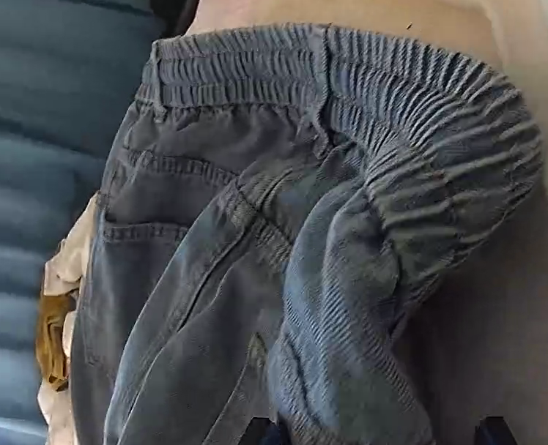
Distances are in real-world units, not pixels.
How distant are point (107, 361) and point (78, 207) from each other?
4.047ft

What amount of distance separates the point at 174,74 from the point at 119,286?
5.89 inches

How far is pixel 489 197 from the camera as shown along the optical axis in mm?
104

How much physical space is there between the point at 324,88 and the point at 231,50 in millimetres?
82

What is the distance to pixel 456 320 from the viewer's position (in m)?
0.125

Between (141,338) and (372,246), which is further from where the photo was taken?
(141,338)

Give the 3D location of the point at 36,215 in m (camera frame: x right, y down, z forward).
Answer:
(-0.803, -0.059, 1.364)

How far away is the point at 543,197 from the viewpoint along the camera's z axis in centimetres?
10.7

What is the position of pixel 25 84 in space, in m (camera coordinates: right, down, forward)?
(-0.891, -0.516, 1.364)

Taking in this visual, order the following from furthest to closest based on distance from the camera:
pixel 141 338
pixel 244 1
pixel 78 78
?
pixel 78 78
pixel 244 1
pixel 141 338

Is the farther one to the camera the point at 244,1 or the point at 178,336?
the point at 244,1

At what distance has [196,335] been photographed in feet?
0.679

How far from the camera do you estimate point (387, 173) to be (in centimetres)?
11.3

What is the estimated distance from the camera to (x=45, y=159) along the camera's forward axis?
1361 millimetres

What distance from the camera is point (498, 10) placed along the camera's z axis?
0.130 meters

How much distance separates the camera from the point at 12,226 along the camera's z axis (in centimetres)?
132.4

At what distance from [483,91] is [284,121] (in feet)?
0.432

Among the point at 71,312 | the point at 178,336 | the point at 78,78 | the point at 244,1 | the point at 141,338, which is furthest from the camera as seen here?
the point at 78,78

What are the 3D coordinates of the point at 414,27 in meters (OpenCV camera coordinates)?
(0.055, -0.086, 0.175)

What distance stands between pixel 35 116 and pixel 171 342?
146.7cm

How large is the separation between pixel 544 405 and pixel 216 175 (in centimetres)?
22.0

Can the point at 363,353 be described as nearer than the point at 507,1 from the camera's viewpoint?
Yes

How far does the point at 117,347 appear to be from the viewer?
12.53 inches
